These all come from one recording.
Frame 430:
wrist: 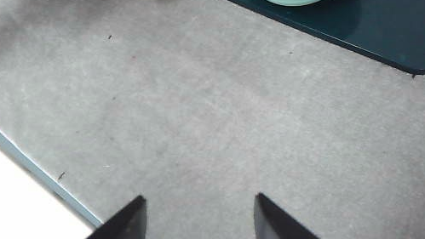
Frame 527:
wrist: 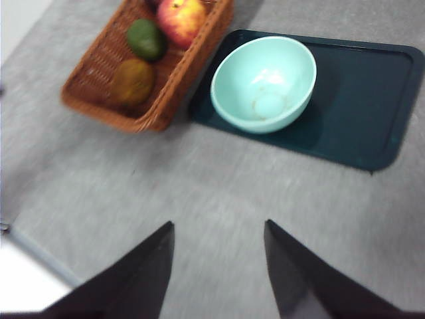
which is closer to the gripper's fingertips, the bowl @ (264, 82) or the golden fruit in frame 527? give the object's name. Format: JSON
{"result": "bowl"}
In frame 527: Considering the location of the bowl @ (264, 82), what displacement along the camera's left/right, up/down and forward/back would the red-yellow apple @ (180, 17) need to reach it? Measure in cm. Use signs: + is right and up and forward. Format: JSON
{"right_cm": 11.3, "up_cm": -9.6, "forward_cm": -2.2}
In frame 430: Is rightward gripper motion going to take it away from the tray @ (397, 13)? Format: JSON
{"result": false}
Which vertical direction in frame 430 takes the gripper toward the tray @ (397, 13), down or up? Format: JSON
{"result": "up"}
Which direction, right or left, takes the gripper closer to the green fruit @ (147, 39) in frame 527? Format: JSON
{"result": "left"}
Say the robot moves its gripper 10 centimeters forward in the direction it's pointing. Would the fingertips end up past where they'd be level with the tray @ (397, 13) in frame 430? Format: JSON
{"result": false}
